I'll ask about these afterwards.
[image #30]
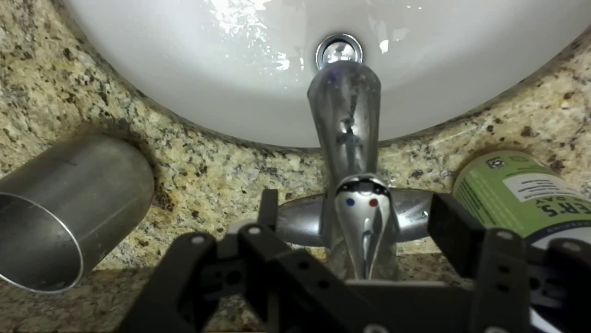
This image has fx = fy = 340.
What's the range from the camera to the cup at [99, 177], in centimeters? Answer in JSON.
{"value_cm": 24.0}
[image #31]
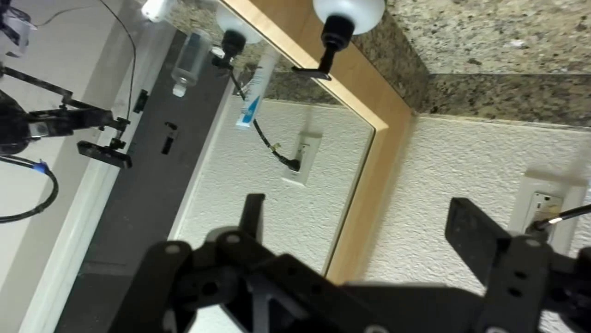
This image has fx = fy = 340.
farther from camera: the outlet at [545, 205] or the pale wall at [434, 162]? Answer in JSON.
{"value": "pale wall"}
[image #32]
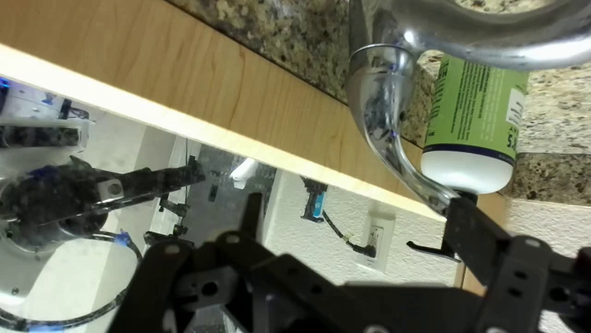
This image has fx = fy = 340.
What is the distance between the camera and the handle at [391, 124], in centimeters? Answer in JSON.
{"value_cm": 21.0}
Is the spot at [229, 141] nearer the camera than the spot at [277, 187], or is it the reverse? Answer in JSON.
{"value": "spot at [229, 141]"}
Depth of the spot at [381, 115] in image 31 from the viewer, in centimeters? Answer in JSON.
{"value_cm": 52.3}
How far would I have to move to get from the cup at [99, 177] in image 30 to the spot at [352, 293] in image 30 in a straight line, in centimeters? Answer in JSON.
{"value_cm": 22.1}
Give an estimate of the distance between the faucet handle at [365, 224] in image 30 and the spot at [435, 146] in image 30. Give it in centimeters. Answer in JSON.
{"value_cm": 12.2}
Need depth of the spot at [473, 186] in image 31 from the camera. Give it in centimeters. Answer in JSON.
{"value_cm": 53.8}
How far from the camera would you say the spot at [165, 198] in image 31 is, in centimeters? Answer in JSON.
{"value_cm": 201.9}
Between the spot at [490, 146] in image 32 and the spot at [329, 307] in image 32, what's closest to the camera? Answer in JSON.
{"value": "spot at [329, 307] in image 32"}
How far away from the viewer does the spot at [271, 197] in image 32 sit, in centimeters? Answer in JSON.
{"value_cm": 103.2}
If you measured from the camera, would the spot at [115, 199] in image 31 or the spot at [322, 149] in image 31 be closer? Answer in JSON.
{"value": "spot at [322, 149] in image 31"}
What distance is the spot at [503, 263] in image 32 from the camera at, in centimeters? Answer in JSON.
{"value_cm": 9.6}
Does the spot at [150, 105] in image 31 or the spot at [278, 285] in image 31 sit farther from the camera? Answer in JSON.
{"value": "spot at [150, 105] in image 31"}
